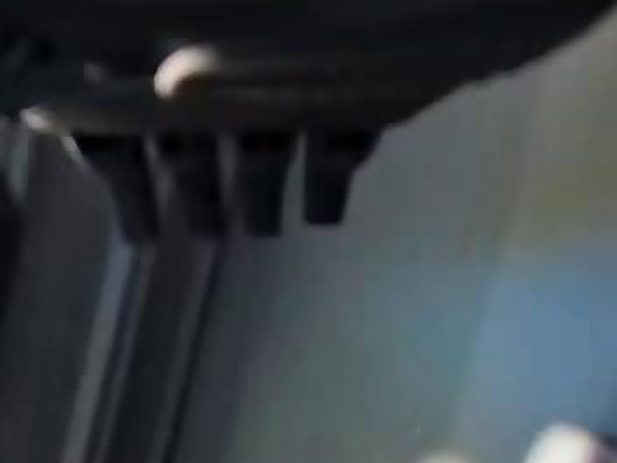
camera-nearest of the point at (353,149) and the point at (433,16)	the point at (433,16)
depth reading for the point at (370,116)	7.1 centimetres
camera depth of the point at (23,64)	5.3 centimetres
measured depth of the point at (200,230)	14.0 centimetres
